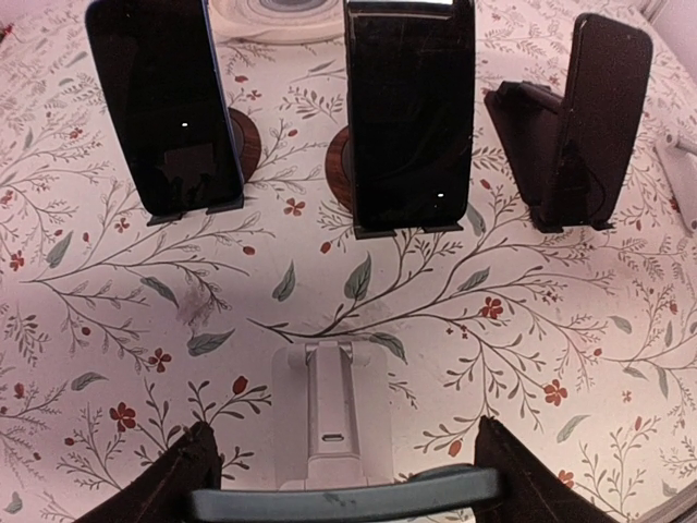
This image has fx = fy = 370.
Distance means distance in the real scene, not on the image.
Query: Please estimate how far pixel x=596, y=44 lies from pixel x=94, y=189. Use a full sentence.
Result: Pixel x=94, y=189 lies at a distance from pixel x=596, y=44 of about 0.365 m.
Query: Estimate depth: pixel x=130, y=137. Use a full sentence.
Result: The depth at pixel x=130, y=137 is 0.190 m.
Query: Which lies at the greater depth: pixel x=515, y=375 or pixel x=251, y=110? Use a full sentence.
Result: Given pixel x=515, y=375 and pixel x=251, y=110, the farther one from the lens is pixel x=251, y=110.
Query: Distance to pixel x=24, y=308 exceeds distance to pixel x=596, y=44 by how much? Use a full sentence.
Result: With pixel x=596, y=44 set to zero depth, pixel x=24, y=308 sits at 0.048 m.
